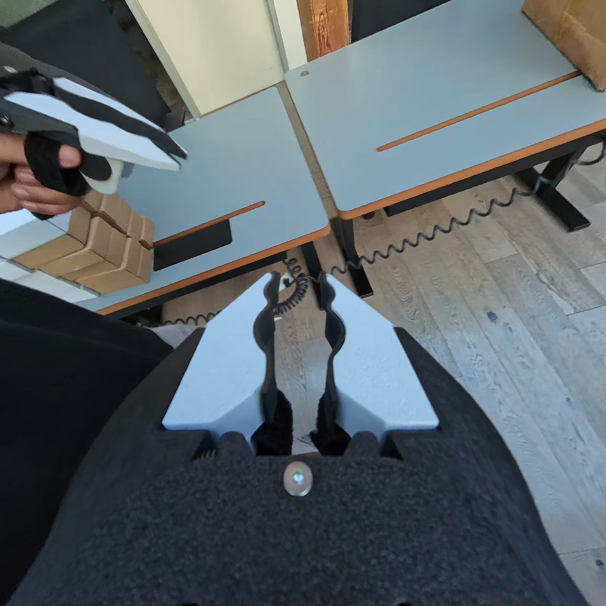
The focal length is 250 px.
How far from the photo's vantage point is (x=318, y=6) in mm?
1088

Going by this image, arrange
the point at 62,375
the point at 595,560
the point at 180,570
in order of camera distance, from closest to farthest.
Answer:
the point at 180,570 < the point at 62,375 < the point at 595,560

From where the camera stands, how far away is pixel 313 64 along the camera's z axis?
3.097ft

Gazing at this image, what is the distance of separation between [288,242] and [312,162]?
0.301m

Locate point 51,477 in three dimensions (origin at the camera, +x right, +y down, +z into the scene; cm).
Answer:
(-16.8, 11.7, 17.0)

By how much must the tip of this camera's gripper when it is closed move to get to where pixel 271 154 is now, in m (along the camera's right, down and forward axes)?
(-0.101, -0.471, 0.680)

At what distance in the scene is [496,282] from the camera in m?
1.210

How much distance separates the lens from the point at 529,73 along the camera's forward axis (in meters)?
0.671

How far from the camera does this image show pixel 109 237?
64.4cm

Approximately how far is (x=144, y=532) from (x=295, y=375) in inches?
49.58

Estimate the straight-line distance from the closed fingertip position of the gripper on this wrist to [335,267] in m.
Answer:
1.267

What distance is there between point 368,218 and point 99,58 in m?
1.427

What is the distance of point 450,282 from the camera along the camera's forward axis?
1.260 m

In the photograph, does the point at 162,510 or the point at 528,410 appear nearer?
the point at 162,510

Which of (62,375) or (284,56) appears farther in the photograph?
(284,56)

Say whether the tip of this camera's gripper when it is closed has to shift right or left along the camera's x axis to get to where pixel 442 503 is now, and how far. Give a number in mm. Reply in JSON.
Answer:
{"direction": "right", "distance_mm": 26}

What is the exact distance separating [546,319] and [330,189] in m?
1.127

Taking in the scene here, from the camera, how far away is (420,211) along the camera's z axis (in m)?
1.475

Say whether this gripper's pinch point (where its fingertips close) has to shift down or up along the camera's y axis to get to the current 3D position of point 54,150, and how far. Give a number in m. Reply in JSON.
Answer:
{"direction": "up", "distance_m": 0.094}

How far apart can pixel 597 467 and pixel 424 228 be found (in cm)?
117.3

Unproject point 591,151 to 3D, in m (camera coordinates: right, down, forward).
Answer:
(1.532, -0.801, 1.348)

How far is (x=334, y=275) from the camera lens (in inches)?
56.53

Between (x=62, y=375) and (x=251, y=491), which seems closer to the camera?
(x=251, y=491)

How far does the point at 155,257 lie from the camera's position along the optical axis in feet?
2.524

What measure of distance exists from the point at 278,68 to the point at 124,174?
116.13 inches

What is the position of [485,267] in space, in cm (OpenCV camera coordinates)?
(89.9, -17.6, 125.1)

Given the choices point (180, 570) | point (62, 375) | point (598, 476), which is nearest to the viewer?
point (180, 570)
